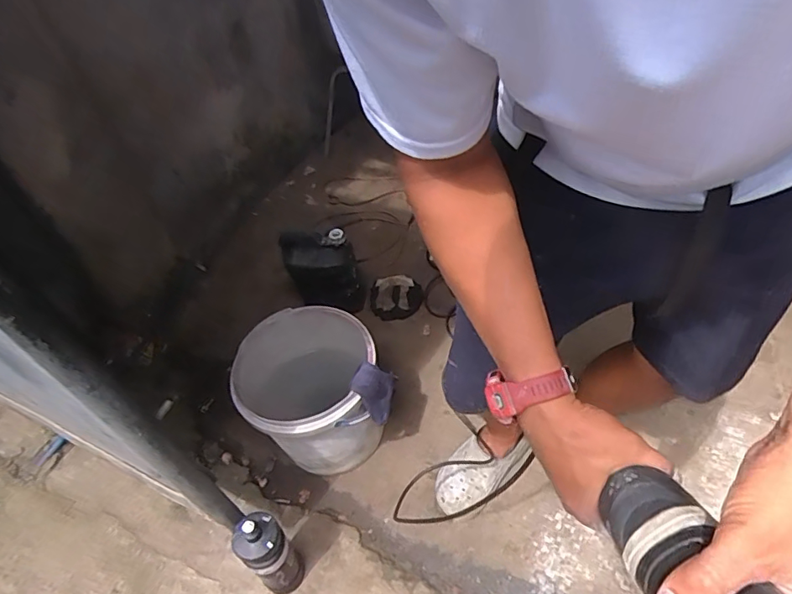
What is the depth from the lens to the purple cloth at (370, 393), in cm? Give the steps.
Edges: (350, 380), (391, 404)
Physical size across the line of sight ≈ 9.6 cm
Apparent size = sqrt((391 - 350)^2 + (404 - 380)^2) = 48 px
Focal length ≈ 500 px
Distance = focal length * physical size / apparent size = 500 * 9.6 / 48 = 100.0 cm
